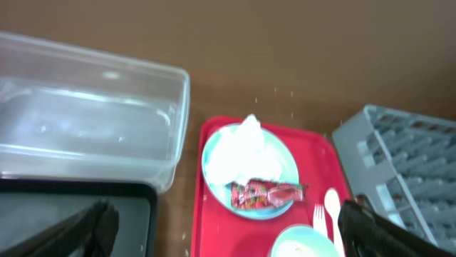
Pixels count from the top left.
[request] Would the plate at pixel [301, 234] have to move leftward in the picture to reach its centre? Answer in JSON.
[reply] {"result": "yes"}
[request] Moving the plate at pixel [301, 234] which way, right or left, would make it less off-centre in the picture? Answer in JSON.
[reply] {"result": "left"}
